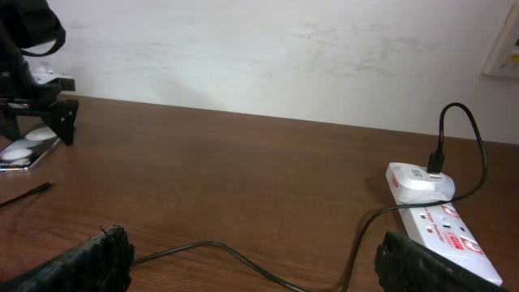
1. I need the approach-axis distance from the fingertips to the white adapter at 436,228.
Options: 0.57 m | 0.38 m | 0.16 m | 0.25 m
0.16 m
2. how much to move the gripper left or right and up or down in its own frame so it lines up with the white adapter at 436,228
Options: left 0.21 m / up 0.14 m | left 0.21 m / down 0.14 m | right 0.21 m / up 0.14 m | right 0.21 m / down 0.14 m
right 0.21 m / down 0.14 m
